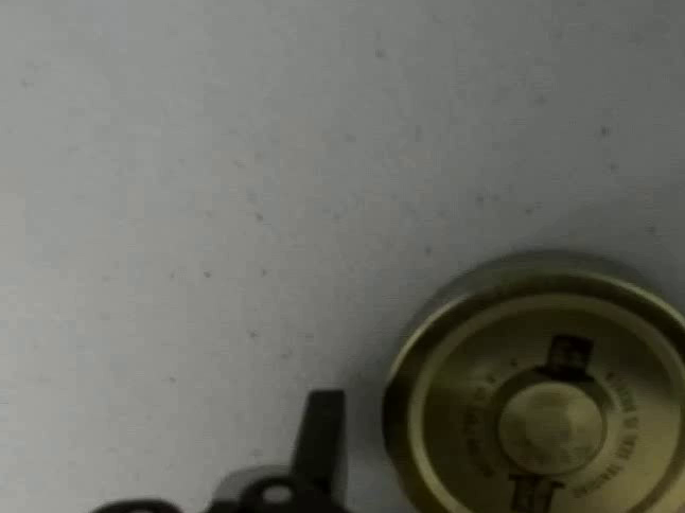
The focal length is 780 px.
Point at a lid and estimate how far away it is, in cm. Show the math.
Position in the image: (554, 425)
Opposite edges: (422, 315), (677, 510)
Apparent size = sqrt((677 - 422)^2 + (510 - 315)^2) = 321 px
True size: about 6.5 cm
Distance from the camera = focal length * true size / apparent size = 780 * 6.5 / 321 = 15.8 cm
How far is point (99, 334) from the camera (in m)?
0.164
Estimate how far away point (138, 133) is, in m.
0.148
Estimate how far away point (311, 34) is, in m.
0.139
